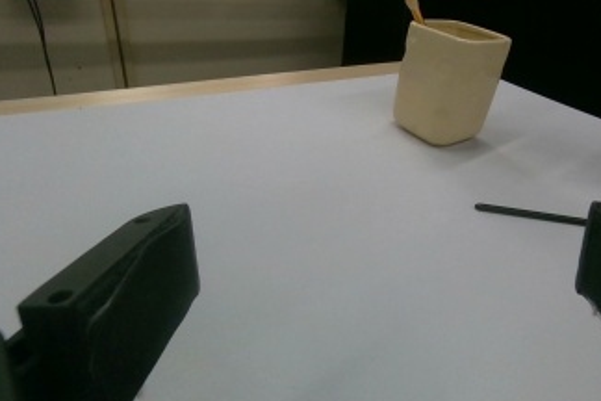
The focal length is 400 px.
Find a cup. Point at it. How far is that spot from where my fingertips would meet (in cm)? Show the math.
Where the fingertips would meet: pixel (381, 218), depth ≈ 11.4 cm
Cup: pixel (457, 52), depth ≈ 36.5 cm
Forward = object depth - fingertip depth = 36.5 - 11.4 = 25.1 cm
Right of the fingertips ≈ 9.1 cm
Down from the fingertips ≈ -13.3 cm
Straight-line distance = √(forward² + right² + down²) = √(25.1² + 9.1² + (-13.3)²) = 29.8 cm
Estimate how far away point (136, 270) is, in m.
0.063
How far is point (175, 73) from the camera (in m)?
1.467
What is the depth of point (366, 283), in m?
0.247
